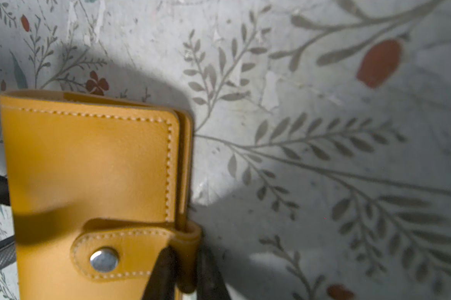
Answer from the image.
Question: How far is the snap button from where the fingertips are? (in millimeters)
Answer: 30 mm

